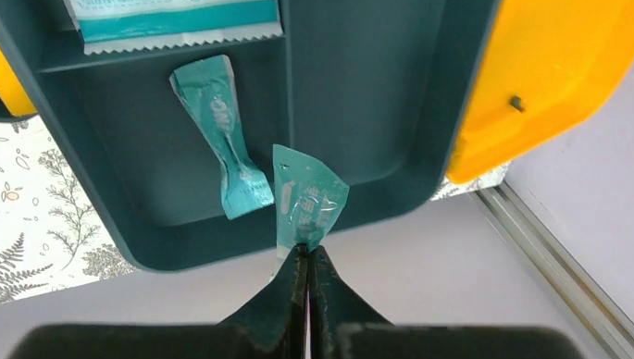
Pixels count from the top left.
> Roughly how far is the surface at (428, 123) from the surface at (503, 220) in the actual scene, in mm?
313
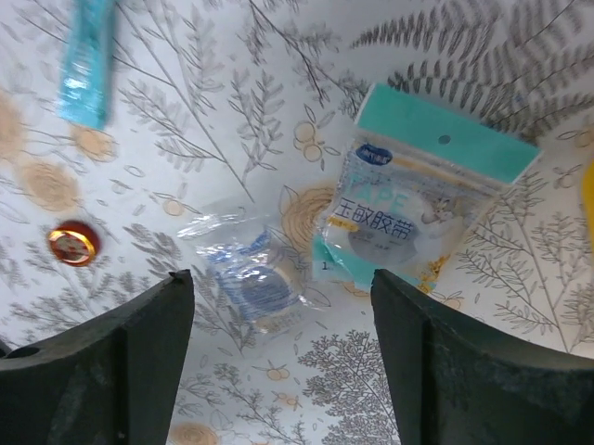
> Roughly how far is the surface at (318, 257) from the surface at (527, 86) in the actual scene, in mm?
114
